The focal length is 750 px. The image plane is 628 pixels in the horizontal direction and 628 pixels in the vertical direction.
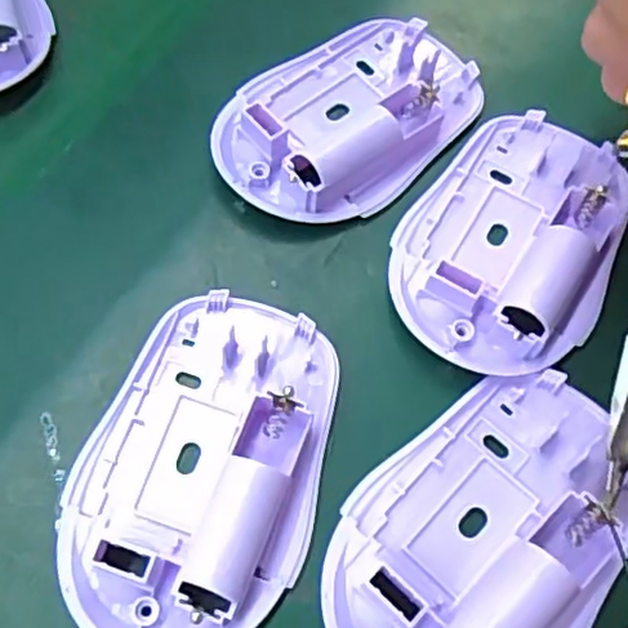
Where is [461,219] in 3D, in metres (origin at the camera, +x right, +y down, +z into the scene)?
(0.046, -0.030, 0.239)

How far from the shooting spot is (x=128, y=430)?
0.663 ft

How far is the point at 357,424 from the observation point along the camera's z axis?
21.6 centimetres

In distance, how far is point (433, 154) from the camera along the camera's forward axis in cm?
24.9

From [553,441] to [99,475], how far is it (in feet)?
0.404

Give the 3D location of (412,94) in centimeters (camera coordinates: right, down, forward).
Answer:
(3.2, -7.1, 24.6)

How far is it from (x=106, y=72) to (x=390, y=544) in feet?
0.600

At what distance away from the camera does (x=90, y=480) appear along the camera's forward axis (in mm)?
196

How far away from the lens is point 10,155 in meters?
0.249

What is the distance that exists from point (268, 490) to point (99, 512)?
1.79 inches

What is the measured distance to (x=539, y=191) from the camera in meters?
0.246

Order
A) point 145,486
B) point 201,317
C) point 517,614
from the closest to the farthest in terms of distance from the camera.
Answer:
point 517,614 → point 145,486 → point 201,317

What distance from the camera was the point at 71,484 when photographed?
7.66 inches

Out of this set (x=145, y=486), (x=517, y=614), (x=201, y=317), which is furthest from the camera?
(x=201, y=317)

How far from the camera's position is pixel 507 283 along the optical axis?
0.748ft

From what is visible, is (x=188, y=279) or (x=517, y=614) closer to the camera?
(x=517, y=614)

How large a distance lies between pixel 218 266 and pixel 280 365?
0.038m

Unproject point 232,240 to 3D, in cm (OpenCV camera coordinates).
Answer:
(-2.5, -2.3, 23.5)

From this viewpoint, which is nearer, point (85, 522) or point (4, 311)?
point (85, 522)

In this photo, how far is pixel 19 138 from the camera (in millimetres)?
252

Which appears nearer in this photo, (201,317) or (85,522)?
(85,522)

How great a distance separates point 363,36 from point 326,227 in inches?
3.09
